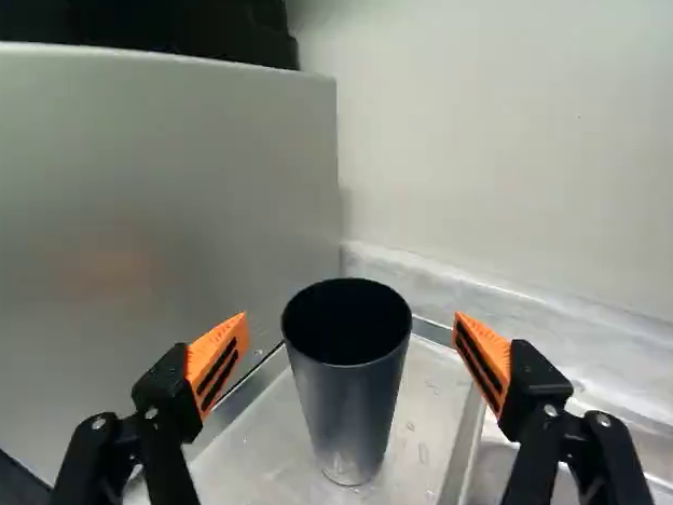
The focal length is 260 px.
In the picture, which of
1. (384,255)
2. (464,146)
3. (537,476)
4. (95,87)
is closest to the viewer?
(537,476)

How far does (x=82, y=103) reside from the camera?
136mm

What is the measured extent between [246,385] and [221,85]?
0.290m

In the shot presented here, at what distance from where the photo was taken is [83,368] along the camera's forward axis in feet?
0.539

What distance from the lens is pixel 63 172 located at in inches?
5.36

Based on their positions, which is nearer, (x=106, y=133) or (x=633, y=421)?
(x=106, y=133)

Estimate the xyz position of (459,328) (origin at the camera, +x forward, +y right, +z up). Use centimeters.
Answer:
(16.4, 8.1, -5.0)

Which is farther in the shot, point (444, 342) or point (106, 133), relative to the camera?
point (444, 342)

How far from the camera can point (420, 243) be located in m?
0.390

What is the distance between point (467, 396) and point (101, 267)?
0.350 m

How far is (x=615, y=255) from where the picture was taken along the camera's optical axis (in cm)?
26.3

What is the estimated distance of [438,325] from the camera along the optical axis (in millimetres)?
358

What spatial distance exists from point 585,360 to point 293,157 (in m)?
0.419

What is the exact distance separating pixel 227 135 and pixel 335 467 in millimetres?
284

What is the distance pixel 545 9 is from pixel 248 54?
276 millimetres

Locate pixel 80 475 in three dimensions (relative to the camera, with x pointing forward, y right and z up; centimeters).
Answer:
(8.3, -8.6, -7.4)

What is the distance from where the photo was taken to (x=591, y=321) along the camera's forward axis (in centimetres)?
27.9

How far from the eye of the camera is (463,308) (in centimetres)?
35.8

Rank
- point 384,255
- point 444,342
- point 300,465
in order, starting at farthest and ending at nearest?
point 384,255
point 444,342
point 300,465

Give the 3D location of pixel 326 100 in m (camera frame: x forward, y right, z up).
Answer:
(0.290, -0.011, 0.168)

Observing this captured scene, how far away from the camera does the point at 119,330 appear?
17.7cm

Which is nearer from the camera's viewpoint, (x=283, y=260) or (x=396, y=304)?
(x=396, y=304)

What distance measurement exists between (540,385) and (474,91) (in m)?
0.308
